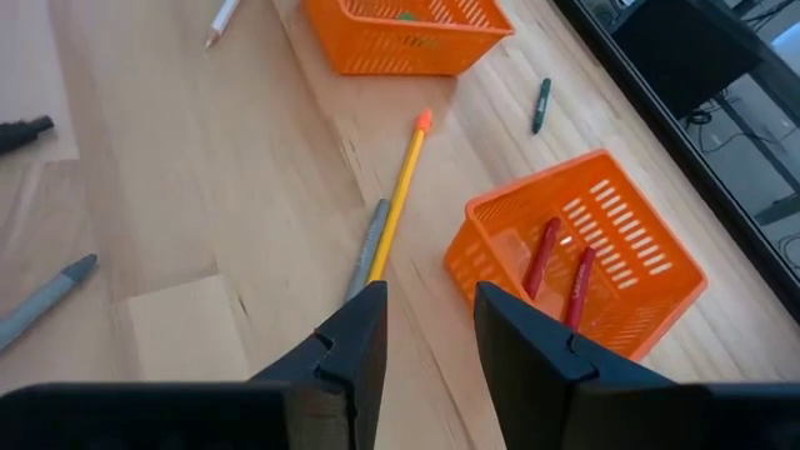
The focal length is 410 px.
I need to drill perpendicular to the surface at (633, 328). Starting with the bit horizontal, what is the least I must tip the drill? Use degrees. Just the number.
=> 8
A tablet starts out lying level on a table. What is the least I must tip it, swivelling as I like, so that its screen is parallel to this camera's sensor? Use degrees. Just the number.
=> 38
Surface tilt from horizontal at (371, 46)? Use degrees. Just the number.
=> 79
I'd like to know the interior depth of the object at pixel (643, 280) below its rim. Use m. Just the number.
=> 0.056
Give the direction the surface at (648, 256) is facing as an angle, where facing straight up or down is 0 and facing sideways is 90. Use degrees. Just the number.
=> 78
